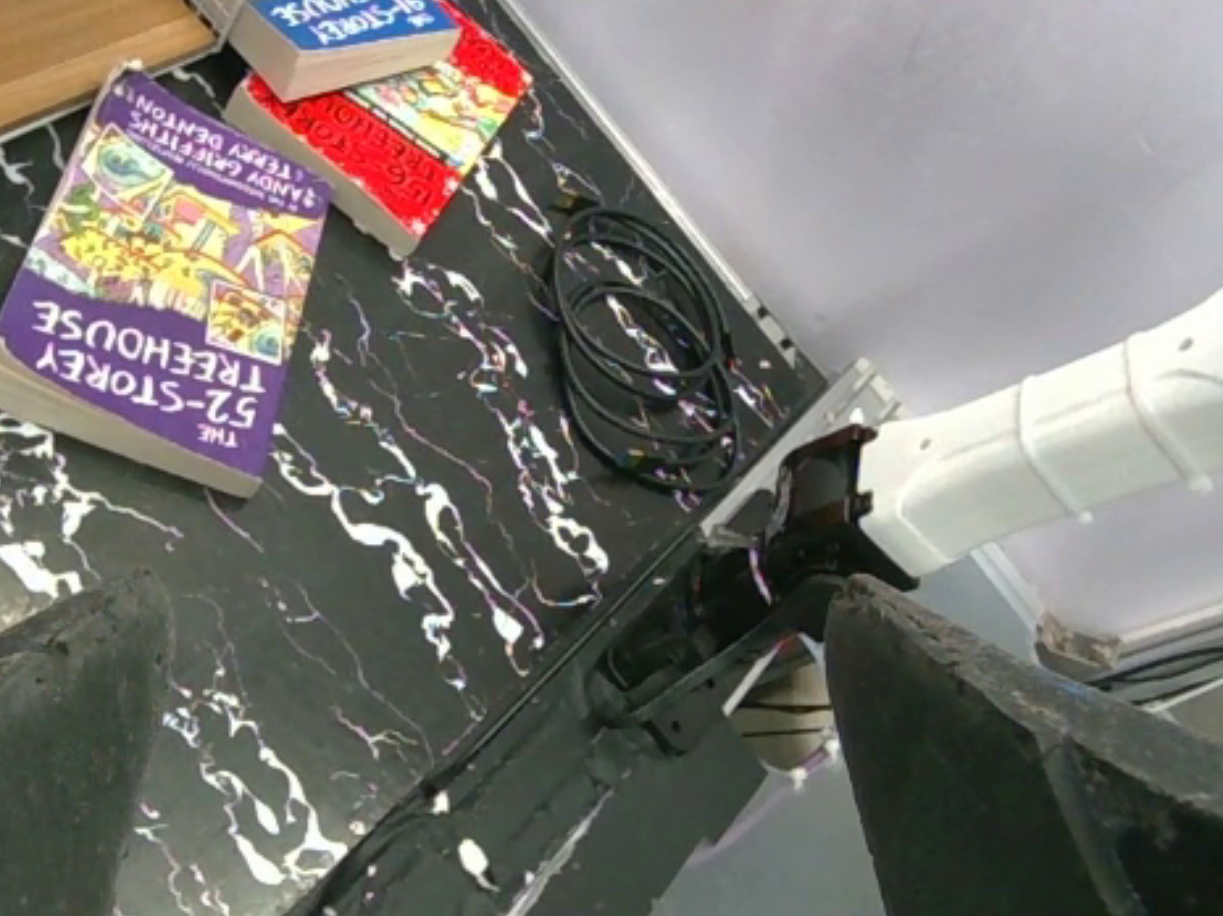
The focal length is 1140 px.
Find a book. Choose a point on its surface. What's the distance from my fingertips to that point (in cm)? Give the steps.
Where the fingertips would meet: pixel (495, 591), depth ≈ 14.9 cm
Book: pixel (151, 314), depth ≈ 53.1 cm
Ahead = object depth − fingertip depth = 53.1 − 14.9 = 38.2 cm
Right of the fingertips ≈ -16.7 cm
Down from the fingertips ≈ -8.4 cm
Distance = √(ahead² + right² + down²) = √(38.2² + (-16.7)² + (-8.4)²) = 42.5 cm
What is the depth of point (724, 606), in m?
0.63
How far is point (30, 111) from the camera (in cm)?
56.1
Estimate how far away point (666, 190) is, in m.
0.86
